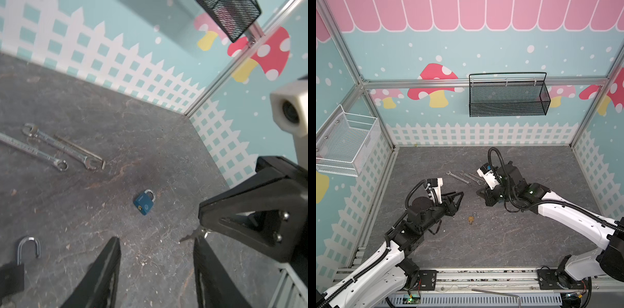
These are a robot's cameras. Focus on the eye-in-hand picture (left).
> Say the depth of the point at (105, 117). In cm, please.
49.1 centimetres
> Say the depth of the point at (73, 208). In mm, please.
302 millimetres
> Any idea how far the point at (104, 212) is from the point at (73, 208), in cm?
5.6 centimetres
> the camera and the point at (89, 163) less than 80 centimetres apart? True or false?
true
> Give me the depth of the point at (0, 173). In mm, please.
267 millimetres
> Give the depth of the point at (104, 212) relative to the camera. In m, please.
0.333 metres
